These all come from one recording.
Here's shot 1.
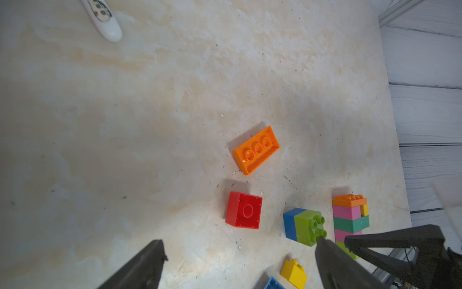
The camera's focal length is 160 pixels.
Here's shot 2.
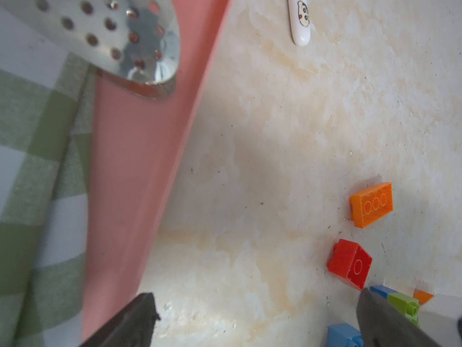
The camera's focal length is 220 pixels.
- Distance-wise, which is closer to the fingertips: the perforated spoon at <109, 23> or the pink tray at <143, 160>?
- Go with the pink tray.
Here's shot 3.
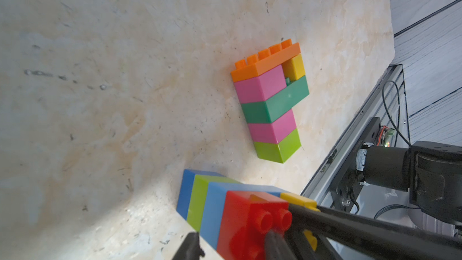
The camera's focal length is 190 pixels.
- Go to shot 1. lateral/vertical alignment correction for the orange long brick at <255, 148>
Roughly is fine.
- 2 cm right and 0 cm up to line up with the orange long brick at <255, 148>.
